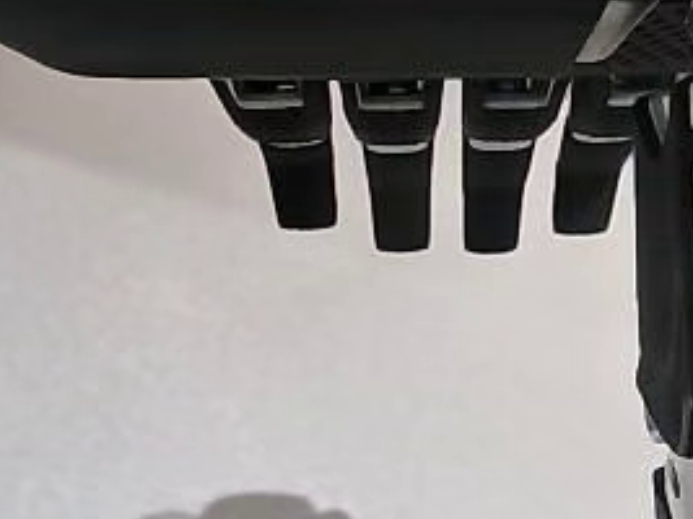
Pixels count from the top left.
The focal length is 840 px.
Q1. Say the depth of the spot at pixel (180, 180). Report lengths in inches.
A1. 30.0 in

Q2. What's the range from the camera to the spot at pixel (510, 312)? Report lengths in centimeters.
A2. 76.0 cm

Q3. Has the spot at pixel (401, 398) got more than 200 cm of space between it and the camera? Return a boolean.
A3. false

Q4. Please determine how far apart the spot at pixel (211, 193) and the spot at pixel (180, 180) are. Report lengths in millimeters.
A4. 29 mm

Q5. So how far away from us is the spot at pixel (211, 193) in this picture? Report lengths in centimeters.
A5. 76.0 cm

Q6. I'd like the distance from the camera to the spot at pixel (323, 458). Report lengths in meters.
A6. 0.662 m

